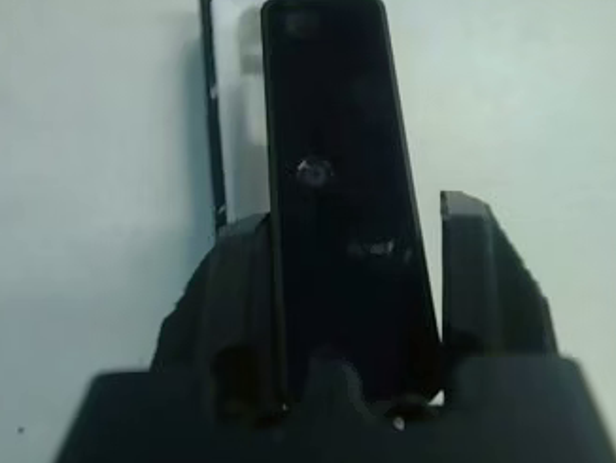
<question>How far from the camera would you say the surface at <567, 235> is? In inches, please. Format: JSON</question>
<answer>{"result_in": 6.5}</answer>
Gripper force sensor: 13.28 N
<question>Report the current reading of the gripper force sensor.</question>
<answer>The gripper force sensor reads 13.28 N.</answer>
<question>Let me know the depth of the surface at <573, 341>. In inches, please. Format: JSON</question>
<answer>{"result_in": 6.2}</answer>
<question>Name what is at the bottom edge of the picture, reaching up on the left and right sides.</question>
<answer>A black gripper</answer>
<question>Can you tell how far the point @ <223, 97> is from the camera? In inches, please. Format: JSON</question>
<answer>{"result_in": 5.5}</answer>
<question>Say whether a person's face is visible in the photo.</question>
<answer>No, there isn't one.</answer>
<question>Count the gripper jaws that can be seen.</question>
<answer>There are two gripper jaws.</answer>
